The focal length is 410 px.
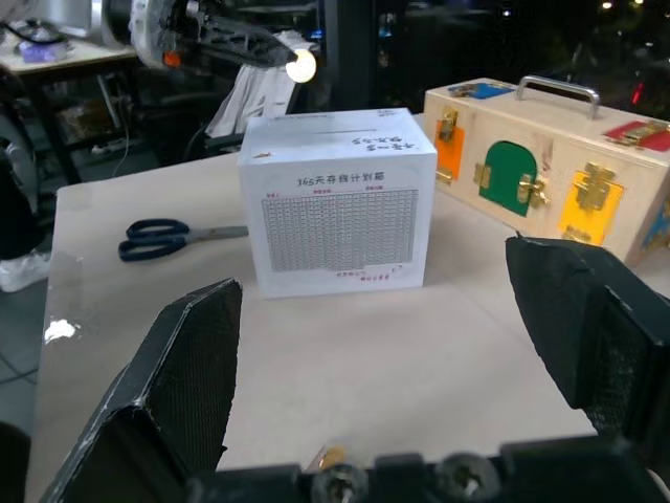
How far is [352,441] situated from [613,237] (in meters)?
0.322

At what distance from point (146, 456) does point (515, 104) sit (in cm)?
54.1

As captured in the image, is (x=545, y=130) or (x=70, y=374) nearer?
(x=70, y=374)

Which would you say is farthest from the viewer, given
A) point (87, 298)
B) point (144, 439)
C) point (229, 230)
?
point (229, 230)

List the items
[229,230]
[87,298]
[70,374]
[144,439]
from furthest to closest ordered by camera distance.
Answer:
[229,230]
[87,298]
[70,374]
[144,439]

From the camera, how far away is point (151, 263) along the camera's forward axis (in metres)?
0.436

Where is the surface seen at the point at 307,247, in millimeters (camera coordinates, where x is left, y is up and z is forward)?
(21, 3, 382)

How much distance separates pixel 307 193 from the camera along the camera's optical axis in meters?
0.356

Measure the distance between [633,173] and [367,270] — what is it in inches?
10.21

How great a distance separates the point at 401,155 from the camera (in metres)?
0.337

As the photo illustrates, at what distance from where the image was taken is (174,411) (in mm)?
65

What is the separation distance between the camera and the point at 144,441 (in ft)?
0.198

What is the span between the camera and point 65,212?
1.650 ft

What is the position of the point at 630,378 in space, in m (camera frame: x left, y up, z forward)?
(-0.046, -0.019, 0.062)

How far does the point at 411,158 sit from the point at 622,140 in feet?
0.743

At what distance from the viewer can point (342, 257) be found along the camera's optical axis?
38.7 cm

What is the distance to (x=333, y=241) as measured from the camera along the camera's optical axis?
378 millimetres

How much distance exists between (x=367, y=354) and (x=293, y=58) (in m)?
0.256

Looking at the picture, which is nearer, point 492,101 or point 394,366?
point 394,366

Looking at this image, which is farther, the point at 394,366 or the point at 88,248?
the point at 88,248

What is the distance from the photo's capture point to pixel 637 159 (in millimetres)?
371

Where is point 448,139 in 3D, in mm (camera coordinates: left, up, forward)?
(-155, 145, 538)

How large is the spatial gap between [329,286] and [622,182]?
29.3 cm
